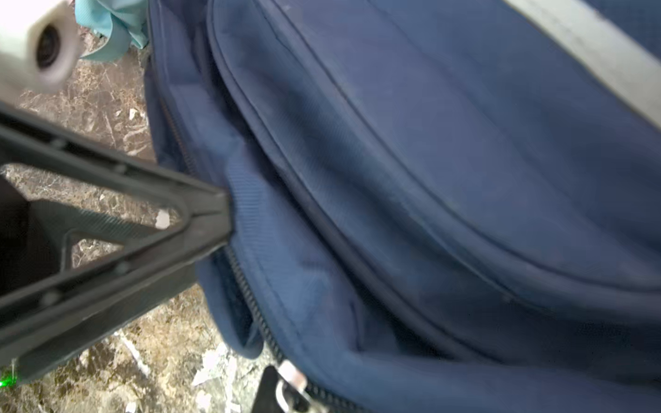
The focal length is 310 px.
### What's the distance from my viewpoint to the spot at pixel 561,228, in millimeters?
roughly 70 millimeters

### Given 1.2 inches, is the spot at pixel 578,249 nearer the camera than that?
no

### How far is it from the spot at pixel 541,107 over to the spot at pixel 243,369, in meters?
roughly 0.168 meters

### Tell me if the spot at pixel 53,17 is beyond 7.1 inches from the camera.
no

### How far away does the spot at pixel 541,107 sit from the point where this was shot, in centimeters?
roughly 7.7 centimeters

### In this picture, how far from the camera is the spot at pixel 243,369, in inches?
roughly 6.7 inches

